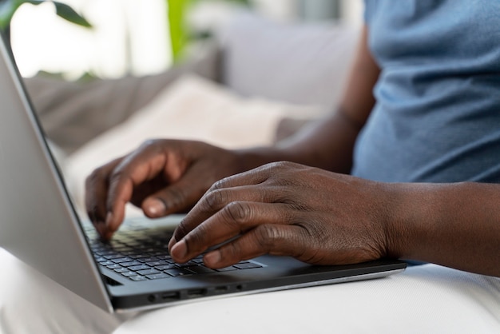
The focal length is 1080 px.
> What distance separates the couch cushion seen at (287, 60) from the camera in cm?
approximately 204.8 cm
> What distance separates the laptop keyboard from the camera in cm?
approximately 93.6 cm
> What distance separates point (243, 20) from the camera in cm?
approximately 222.0 cm
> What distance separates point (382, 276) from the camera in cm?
approximately 87.7 cm
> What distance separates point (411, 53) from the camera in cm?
approximately 111.9 cm
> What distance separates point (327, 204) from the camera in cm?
approximately 85.5 cm
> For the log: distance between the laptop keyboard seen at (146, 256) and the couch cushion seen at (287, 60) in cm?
approximately 115.8 cm
